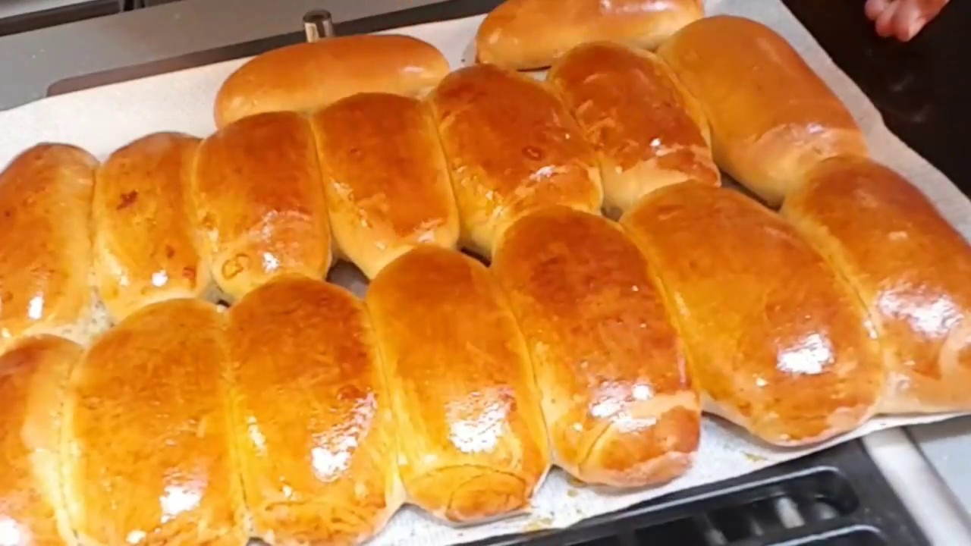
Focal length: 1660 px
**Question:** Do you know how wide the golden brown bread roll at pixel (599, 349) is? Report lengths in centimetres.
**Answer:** 5.6 cm

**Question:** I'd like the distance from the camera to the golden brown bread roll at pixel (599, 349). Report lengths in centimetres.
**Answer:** 64.6 cm

